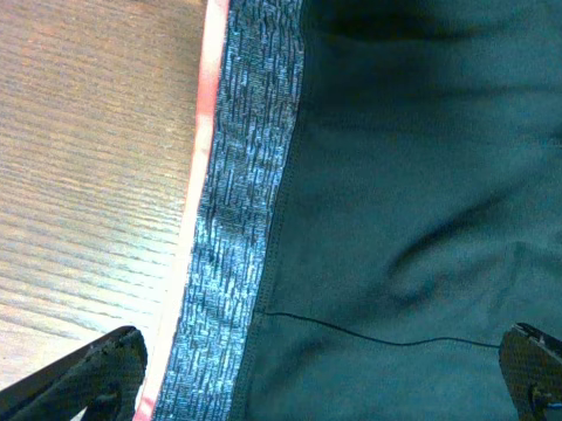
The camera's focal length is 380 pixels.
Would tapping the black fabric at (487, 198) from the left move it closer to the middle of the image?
no
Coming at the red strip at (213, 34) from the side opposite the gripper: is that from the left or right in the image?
left
